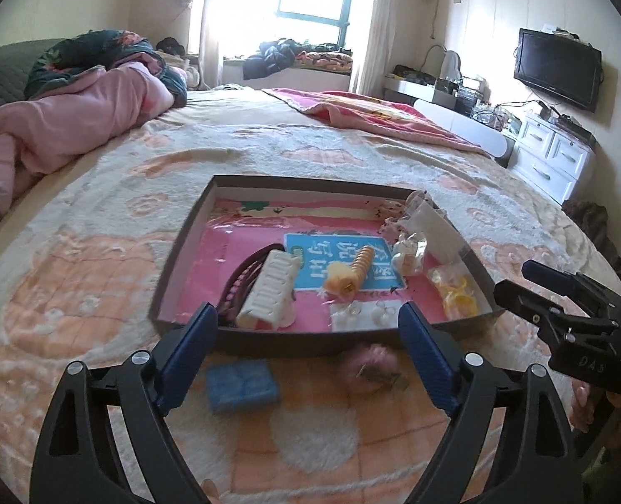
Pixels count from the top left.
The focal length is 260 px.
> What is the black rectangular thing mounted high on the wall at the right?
A flat-screen TV.
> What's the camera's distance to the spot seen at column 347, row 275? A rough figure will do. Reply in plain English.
Seen from the camera, the spot seen at column 347, row 275 lies at a depth of 22 centimeters.
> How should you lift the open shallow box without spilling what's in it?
Keep it level and lift slowly.
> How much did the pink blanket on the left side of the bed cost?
I can't tell its price from the photo.
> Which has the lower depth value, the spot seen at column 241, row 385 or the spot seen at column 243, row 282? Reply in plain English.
Comparing the spot seen at column 241, row 385 and the spot seen at column 243, row 282, the smaller distance from the camera belongs to the spot seen at column 241, row 385.
